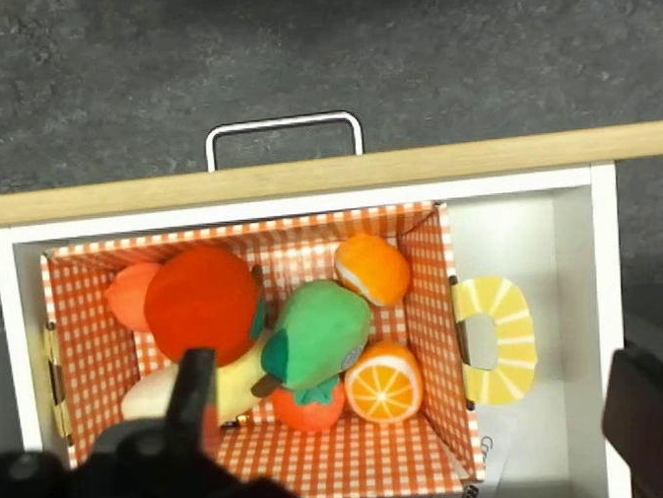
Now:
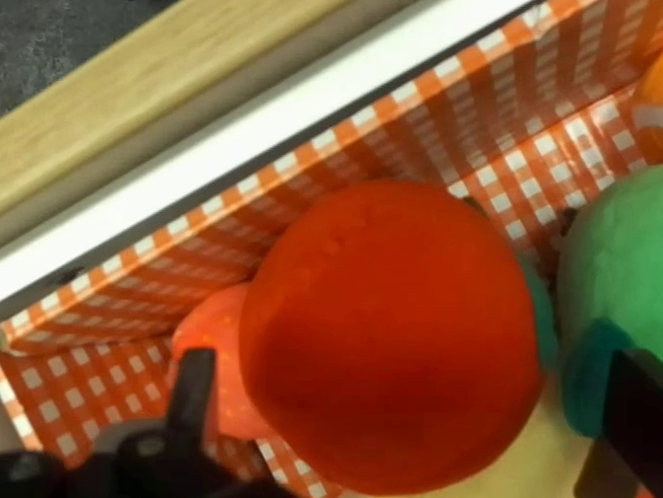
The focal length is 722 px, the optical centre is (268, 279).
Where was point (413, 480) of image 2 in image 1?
hidden
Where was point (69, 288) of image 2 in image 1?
[88, 245]
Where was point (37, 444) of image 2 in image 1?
[52, 301]
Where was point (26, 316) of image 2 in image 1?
[66, 249]
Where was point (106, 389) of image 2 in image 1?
[81, 287]
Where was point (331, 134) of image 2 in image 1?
[208, 231]
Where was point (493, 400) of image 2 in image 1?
[227, 342]
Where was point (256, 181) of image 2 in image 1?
[175, 236]
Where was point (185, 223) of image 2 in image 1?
[144, 240]
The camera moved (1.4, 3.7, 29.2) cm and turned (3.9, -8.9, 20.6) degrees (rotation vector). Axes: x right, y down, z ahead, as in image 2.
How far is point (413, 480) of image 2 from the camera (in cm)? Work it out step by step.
In image 1: hidden, so can't triangulate
Estimated depth ≈ 17.9 cm
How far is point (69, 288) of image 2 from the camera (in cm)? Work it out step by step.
In image 1: (88, 245)
Lens distortion: small
Without the rotation = (88, 245) rotated by (-3.9, 8.9, -20.6) degrees = (209, 338)
Shift in x = 209 - 69 = 140 px
Pixels from centre = 209 - 268 = -59 px
Depth = (focal length × move right - pixels from centre × move ahead) / shift = (722 × 1.4 - (-59) × 29.2) / 140 = (1010.8 - (-1722.8)) / 140 = 2733.6 / 140 = 19.5 cm
